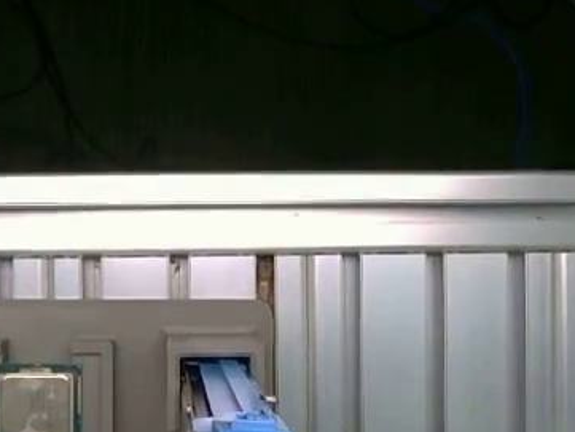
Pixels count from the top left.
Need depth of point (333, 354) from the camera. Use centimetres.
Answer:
29.4 centimetres
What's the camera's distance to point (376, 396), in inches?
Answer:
11.7 inches
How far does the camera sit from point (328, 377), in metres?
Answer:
0.293 metres
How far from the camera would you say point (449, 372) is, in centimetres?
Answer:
30.3 centimetres
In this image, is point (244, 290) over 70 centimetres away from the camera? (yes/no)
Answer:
No
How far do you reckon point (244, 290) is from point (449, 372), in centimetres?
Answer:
10.4 centimetres
